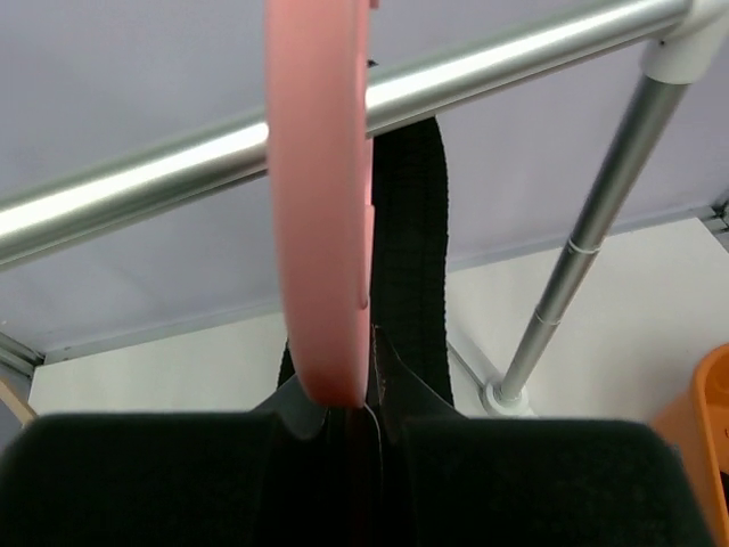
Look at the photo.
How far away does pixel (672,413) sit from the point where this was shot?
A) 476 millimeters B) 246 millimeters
A
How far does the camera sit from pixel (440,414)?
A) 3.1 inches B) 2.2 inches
A
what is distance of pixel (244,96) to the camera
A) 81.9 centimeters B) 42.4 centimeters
B
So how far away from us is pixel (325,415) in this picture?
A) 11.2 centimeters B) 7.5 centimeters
B
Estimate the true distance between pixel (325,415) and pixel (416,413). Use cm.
1.6 centimeters.
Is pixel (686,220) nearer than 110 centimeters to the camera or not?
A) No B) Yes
B
